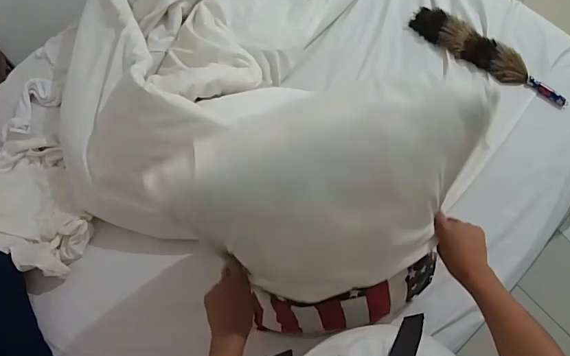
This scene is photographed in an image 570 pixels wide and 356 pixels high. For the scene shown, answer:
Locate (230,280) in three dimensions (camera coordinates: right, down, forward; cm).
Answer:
(-8.2, 15.4, 61.8)

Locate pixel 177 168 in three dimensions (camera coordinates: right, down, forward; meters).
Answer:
(-0.125, -0.010, 0.479)

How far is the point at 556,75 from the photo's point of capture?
0.917m

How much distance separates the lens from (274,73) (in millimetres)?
1008

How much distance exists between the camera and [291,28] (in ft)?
3.344

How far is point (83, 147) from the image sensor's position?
2.950 feet

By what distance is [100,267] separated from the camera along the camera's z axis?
0.899m

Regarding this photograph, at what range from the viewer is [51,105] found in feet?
3.749

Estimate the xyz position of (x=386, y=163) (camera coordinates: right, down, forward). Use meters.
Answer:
(0.112, -0.015, 0.455)

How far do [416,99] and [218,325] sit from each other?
41.8cm

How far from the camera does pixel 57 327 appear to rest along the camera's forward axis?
841 millimetres

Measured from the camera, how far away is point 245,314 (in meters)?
0.603

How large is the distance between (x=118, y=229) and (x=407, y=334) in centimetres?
74.1

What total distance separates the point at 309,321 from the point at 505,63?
0.762 m

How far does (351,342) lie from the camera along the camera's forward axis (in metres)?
0.416
